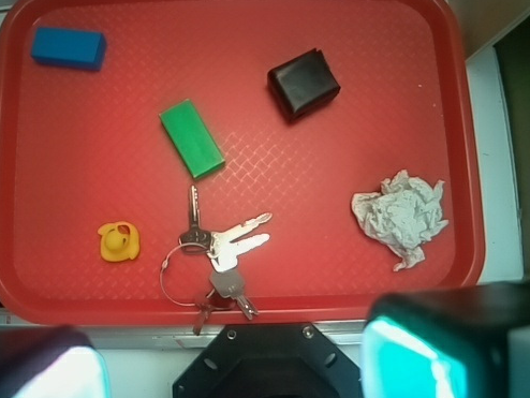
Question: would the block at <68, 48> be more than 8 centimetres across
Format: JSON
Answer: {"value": false}

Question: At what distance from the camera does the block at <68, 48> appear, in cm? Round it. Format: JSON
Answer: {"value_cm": 30}

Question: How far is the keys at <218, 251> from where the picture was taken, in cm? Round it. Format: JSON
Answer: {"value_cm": 29}

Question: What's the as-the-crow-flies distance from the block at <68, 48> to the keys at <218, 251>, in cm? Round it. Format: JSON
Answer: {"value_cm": 22}

